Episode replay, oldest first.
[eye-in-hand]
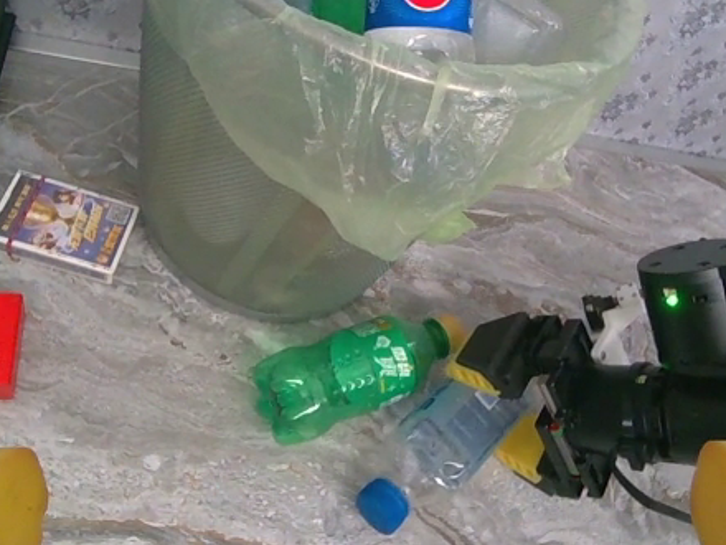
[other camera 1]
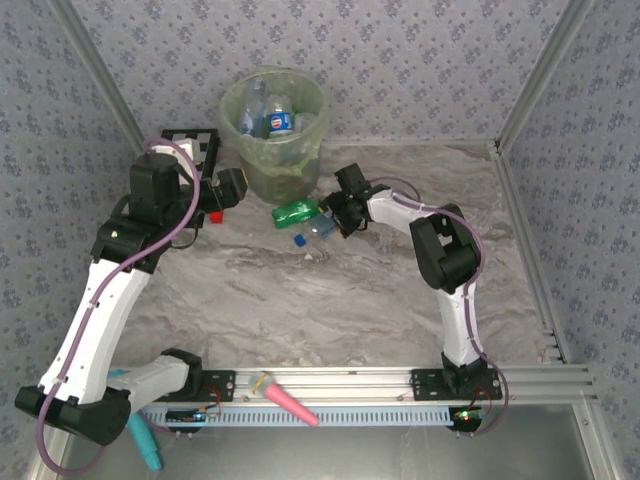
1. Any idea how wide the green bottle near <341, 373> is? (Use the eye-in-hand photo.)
5.7 cm
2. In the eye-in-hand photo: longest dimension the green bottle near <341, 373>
14.8 cm
